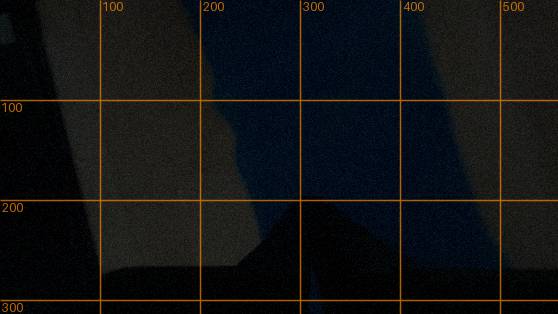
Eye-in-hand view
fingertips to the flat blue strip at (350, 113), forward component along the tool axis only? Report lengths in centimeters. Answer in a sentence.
The axial distance from the jaws to the flat blue strip at (350, 113) is 3.7 cm.

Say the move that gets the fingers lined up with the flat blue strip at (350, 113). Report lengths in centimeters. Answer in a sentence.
The in-plane displacement between the gripper axis and the flat blue strip at (350, 113) amounts to 2.1 cm right and 2.8 cm up.

